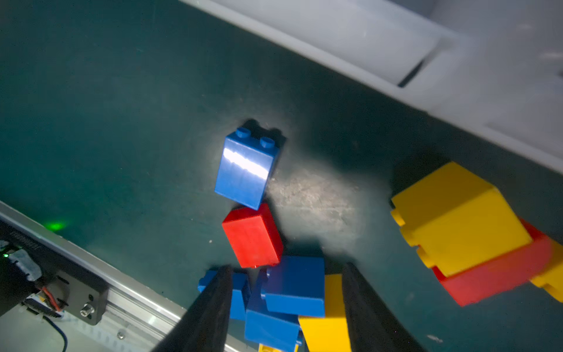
The distance from the gripper fingertips to the yellow brick at (454, 216) is what? In mm, please. -> About 87 millimeters
Gripper needs to go left or right to reach the square red plastic brick at (249, 226)? -> Left
Would the gripper still be short of the square red plastic brick at (249, 226) after advancing 67 millimeters in the direction it points? Write 1 for yes and 0 for no. -> 0
